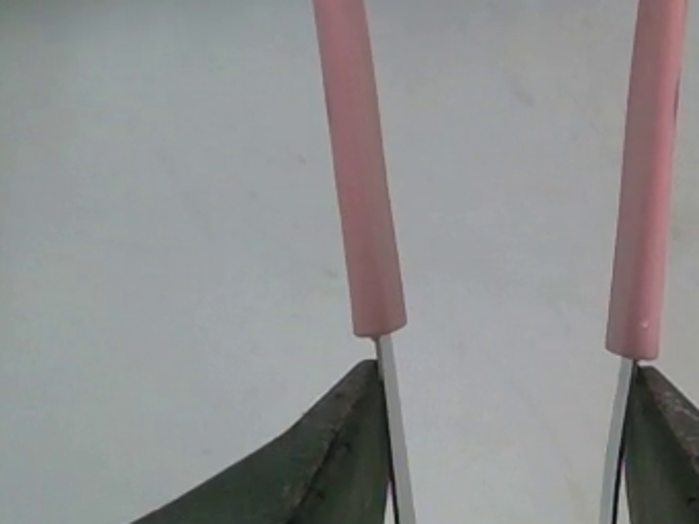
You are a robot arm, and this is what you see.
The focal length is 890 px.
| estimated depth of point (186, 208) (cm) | 28.3 |
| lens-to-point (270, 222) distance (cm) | 28.3 |
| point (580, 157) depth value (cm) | 27.8 |
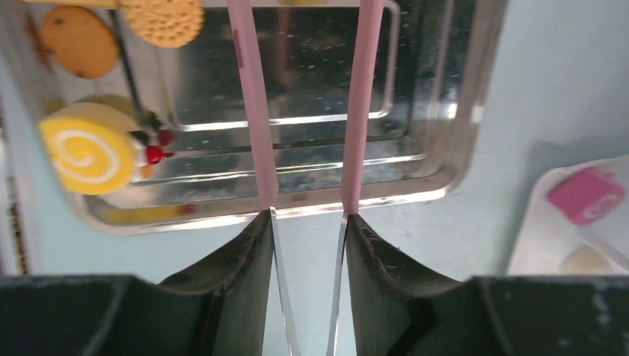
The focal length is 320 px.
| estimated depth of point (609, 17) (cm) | 28.1 |
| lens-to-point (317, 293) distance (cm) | 36.2 |
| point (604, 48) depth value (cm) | 29.4 |
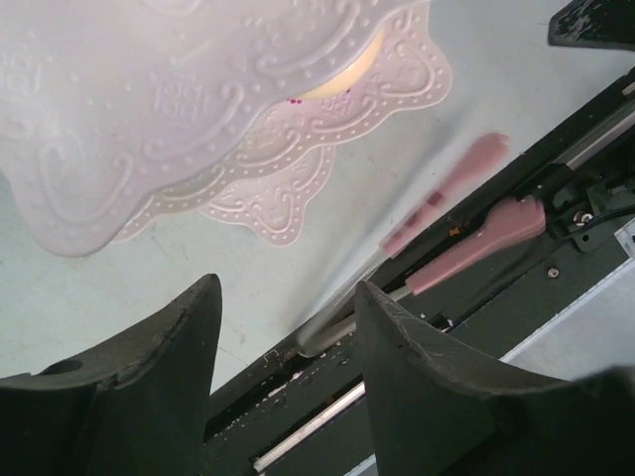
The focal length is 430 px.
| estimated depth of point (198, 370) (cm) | 12.3 |
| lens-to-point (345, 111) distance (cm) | 21.6 |
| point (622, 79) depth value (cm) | 39.3 |
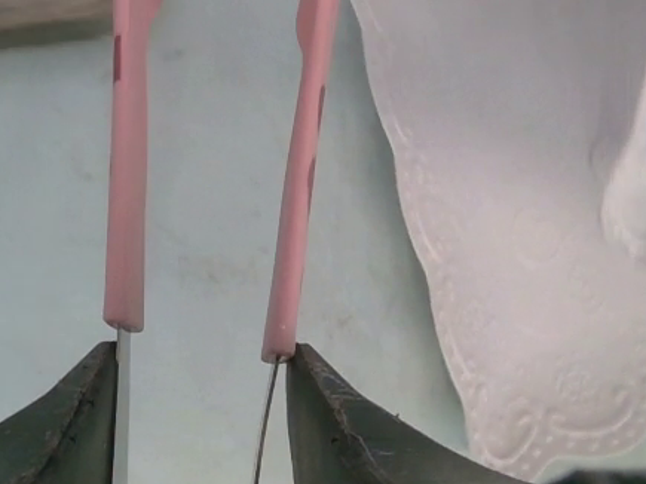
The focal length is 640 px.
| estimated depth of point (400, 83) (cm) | 30.0 |
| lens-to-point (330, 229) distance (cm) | 28.8 |
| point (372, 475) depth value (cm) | 7.4 |
